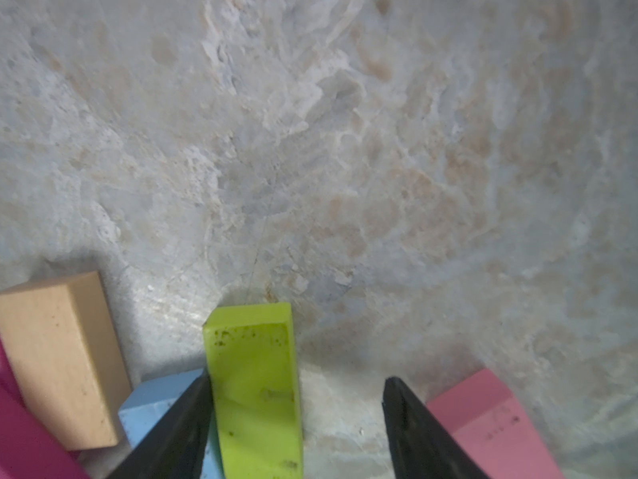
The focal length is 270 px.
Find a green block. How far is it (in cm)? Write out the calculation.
Location: (249, 333)
Edge pixels: (213, 397), (298, 389)
Span in the image = sqrt((298 - 213)^2 + (397 - 389)^2) = 85 px
Real span ≈ 2.9 cm
Distance from the camera = focal length * real span / span in the image = 270 * 2.9 / 85 = 9.2 cm
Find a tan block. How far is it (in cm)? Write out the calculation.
Location: (52, 318)
Edge pixels: (41, 281), (89, 448)
Span in the image = sqrt((89 - 41)^2 + (448 - 281)^2) = 174 px
Real span ≈ 6.4 cm
Distance from the camera = focal length * real span / span in the image = 270 * 6.4 / 174 = 9.9 cm
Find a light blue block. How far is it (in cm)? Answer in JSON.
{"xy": [156, 394], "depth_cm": 10.2}
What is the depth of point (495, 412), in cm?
10.0
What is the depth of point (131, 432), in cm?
10.1
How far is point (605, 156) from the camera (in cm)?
9.6
